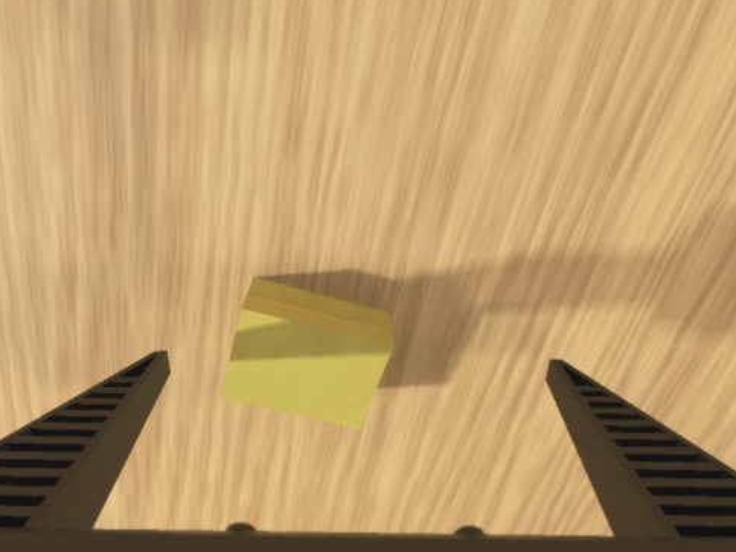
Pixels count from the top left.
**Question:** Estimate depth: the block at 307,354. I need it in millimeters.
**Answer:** 150

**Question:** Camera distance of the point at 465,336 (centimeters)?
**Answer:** 17.2

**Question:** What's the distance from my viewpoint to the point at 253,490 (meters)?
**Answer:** 0.202

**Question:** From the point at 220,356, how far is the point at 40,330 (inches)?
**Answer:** 2.2

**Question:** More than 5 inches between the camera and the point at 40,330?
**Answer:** Yes.

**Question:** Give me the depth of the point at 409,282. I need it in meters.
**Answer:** 0.162

